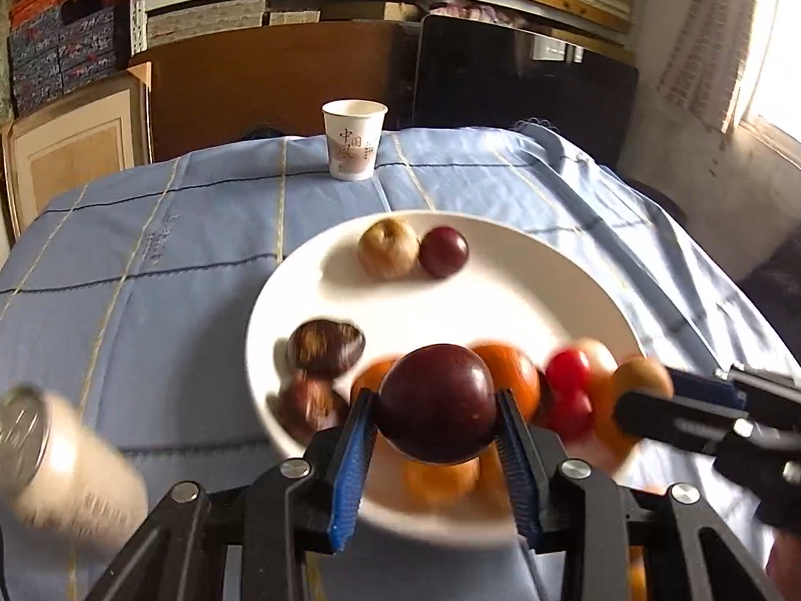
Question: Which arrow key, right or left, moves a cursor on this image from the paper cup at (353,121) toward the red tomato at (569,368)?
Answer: right

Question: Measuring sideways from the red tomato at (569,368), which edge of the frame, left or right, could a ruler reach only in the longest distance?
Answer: left

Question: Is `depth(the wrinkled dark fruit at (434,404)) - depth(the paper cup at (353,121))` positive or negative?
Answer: negative

